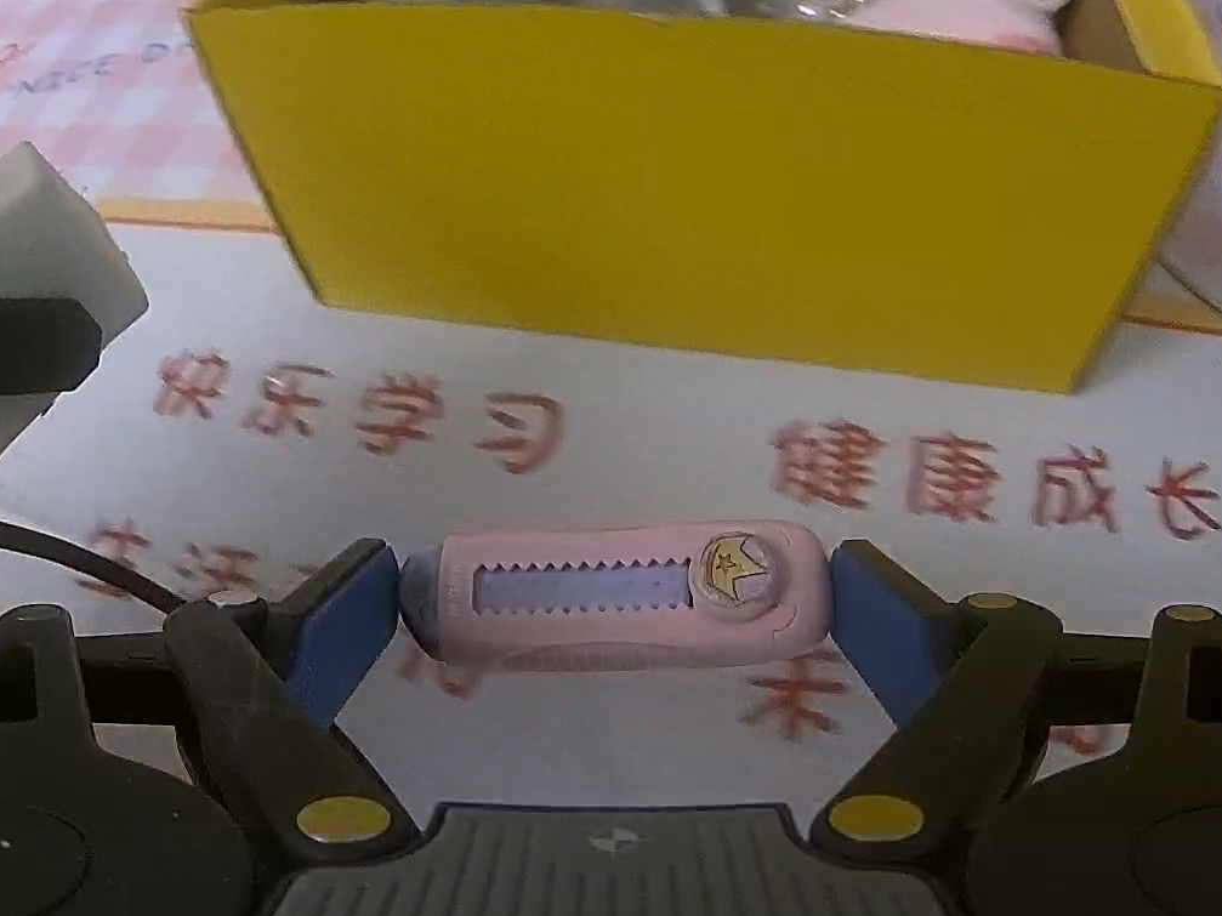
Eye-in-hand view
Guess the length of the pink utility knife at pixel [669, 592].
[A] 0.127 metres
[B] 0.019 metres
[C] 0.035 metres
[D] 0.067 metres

[D]

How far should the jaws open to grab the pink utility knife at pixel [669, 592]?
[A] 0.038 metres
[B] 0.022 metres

[B]

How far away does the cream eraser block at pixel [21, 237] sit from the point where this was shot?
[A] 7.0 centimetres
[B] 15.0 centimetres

[B]

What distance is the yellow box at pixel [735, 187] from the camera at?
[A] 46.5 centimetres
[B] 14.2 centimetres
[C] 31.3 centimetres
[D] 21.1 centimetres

[D]

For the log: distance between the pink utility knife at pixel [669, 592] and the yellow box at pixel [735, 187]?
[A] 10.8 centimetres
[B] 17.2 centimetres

[A]

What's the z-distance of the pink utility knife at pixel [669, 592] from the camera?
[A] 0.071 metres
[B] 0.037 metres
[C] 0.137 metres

[C]

